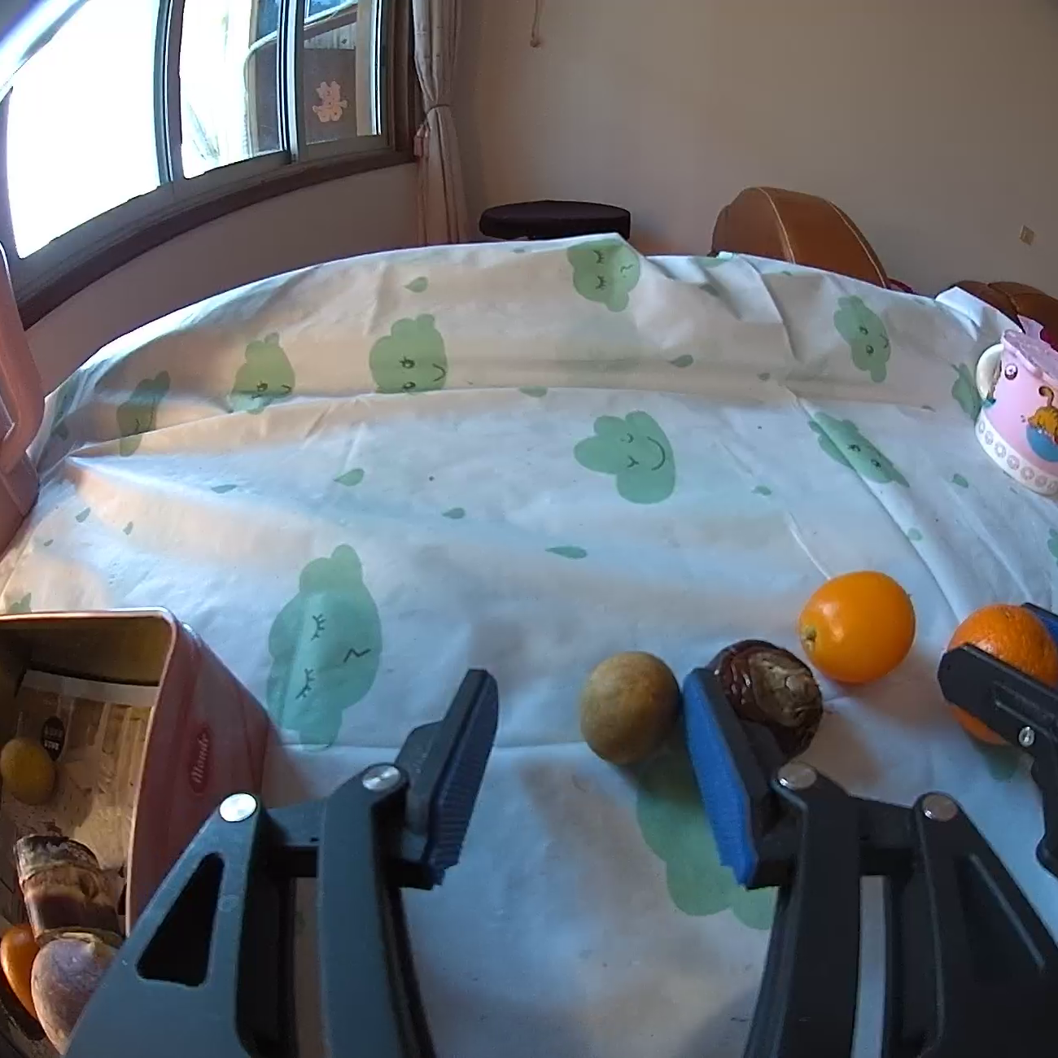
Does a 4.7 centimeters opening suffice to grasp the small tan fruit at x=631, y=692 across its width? yes
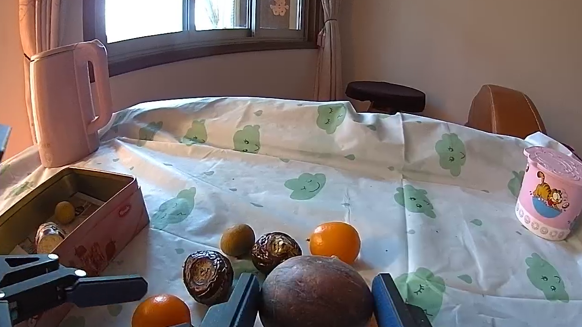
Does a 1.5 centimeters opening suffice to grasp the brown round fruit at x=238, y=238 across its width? no
